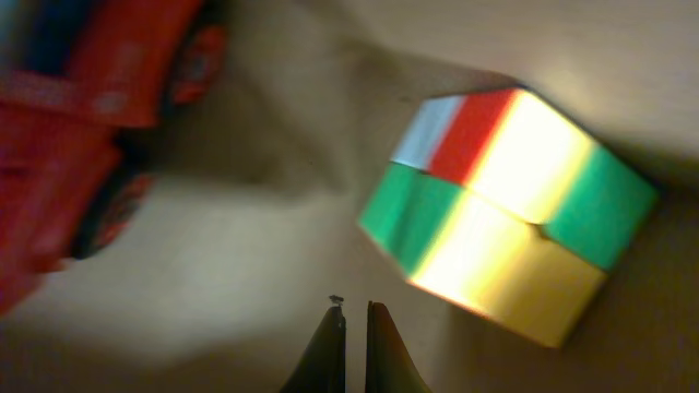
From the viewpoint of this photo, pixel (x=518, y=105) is 3 inches away.
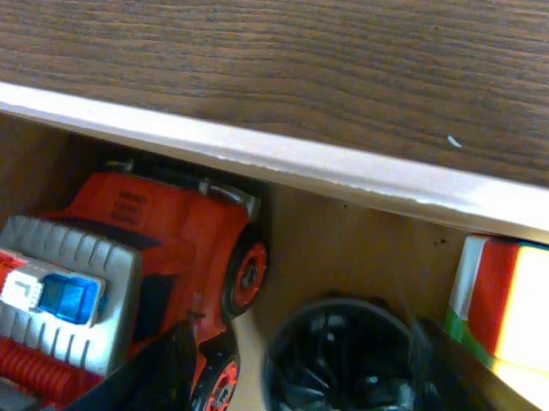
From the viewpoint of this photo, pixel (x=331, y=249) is 5 inches away.
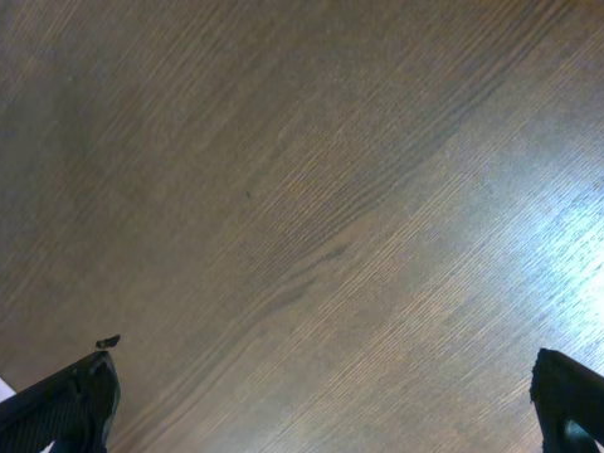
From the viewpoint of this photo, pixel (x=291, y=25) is 12 inches away.
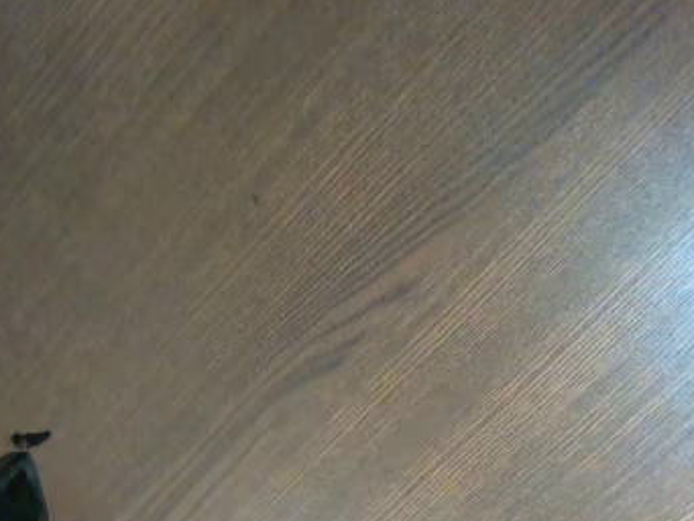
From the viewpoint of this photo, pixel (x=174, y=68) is 12 inches away.
